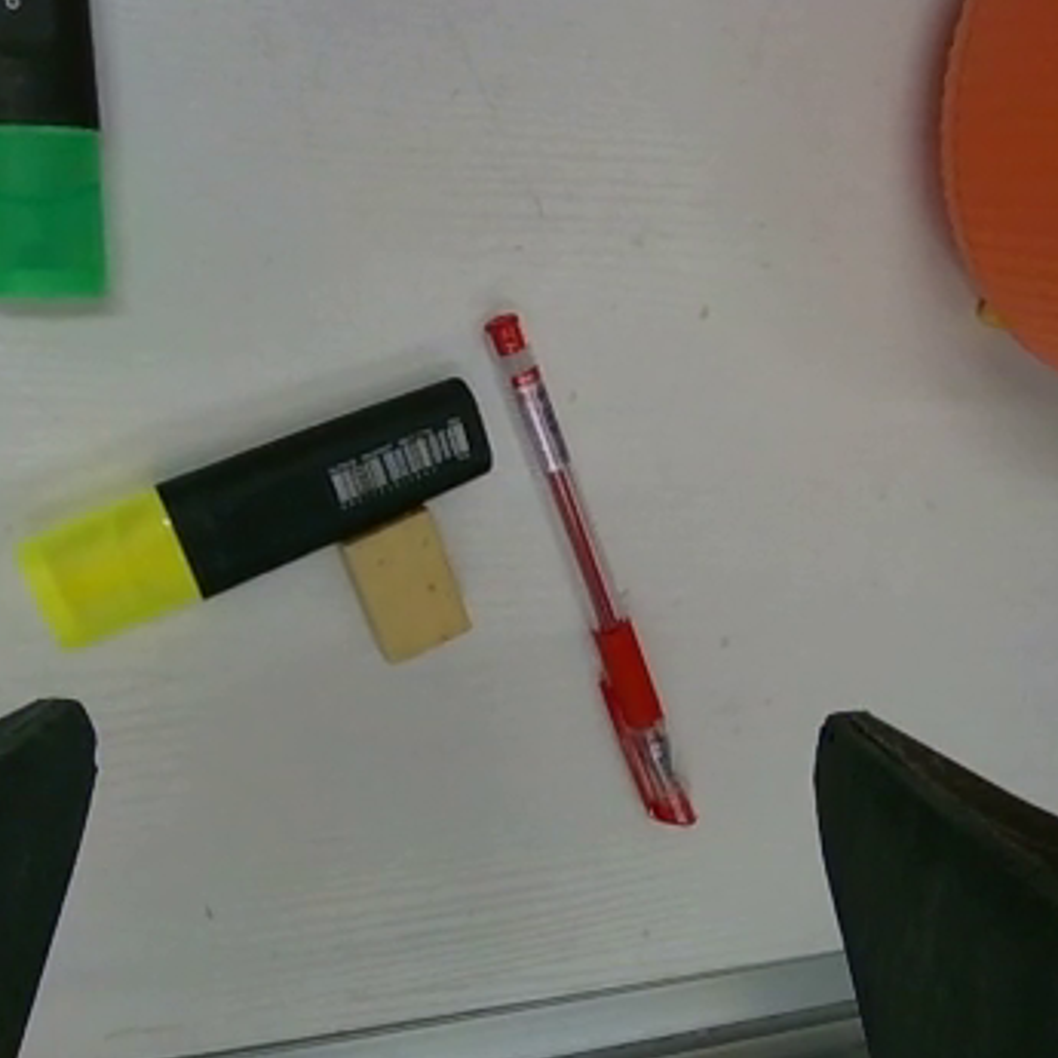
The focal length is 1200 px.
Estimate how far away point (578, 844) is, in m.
0.329
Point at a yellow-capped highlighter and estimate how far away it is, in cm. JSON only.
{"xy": [259, 504], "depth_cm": 25.6}
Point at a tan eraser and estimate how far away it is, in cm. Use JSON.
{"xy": [406, 581], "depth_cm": 27.7}
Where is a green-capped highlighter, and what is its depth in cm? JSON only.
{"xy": [13, 50], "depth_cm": 21.6}
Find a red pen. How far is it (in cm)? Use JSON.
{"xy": [590, 565], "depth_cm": 30.1}
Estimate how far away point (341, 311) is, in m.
0.265
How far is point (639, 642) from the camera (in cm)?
31.6
